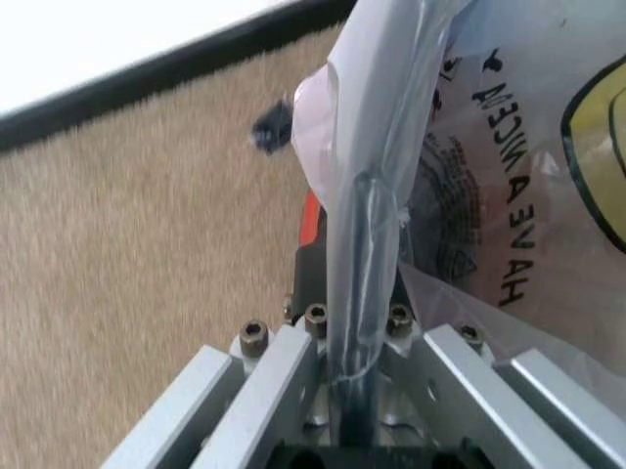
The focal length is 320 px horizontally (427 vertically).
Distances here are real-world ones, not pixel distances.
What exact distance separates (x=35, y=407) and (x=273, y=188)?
353 mm

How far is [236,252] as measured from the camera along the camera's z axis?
1.338 feet

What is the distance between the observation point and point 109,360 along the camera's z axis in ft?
1.28

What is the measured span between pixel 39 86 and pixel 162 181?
156 mm

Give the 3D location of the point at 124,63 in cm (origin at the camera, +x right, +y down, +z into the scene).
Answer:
(-23.0, -16.0, 38.8)

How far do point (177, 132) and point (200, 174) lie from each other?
0.06 m

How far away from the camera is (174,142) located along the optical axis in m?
0.43

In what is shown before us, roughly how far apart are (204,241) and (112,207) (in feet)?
0.43

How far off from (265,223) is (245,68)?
16.7cm

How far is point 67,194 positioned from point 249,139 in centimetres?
25.0

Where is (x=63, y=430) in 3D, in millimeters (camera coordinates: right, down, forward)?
(-299, 175, 379)

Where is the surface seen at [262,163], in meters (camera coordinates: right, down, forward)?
(-0.065, -0.073, 0.423)

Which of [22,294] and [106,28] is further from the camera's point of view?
[22,294]

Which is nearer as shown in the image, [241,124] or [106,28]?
[106,28]

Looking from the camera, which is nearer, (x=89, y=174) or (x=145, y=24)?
(x=145, y=24)

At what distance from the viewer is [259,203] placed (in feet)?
1.37

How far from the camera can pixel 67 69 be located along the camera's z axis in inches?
14.53

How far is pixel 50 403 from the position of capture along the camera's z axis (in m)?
0.38

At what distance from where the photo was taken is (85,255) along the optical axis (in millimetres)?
410

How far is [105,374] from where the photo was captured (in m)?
0.39

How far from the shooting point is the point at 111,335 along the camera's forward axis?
395 millimetres
